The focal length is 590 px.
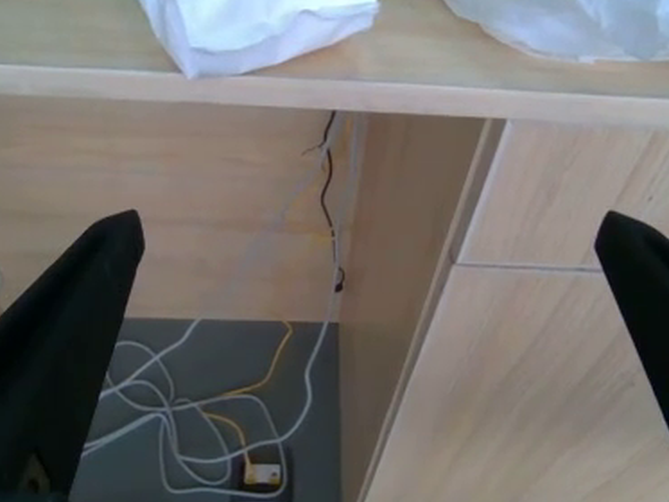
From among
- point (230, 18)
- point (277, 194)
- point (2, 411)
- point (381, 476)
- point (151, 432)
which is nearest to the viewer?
point (2, 411)

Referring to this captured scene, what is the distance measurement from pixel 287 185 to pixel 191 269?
0.306 metres

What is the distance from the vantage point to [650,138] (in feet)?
1.128

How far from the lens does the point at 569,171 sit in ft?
1.182

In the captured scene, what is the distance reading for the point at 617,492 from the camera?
0.818m

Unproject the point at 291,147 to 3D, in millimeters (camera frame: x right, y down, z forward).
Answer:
(-70, -168, 963)

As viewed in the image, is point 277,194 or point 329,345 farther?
point 329,345

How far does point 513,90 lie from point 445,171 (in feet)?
0.457

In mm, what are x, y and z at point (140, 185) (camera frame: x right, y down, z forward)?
(-333, -113, 1017)

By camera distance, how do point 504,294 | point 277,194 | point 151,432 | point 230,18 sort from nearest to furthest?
point 230,18
point 504,294
point 277,194
point 151,432

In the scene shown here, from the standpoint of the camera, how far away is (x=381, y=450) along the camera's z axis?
69.1cm

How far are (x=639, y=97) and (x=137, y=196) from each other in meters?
0.882

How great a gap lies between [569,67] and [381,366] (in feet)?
1.444

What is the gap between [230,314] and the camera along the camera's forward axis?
51.42 inches

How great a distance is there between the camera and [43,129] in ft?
3.041

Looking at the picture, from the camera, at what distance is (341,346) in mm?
1173

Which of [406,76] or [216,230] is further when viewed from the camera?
[216,230]

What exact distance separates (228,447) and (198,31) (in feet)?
3.318

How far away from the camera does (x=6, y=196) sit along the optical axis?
1.021 meters

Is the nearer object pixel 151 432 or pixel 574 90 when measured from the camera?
pixel 574 90

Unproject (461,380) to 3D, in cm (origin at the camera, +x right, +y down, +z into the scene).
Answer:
(12.1, 12.3, 56.3)

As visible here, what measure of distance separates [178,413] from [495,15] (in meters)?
1.051

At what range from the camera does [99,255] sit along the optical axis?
110mm
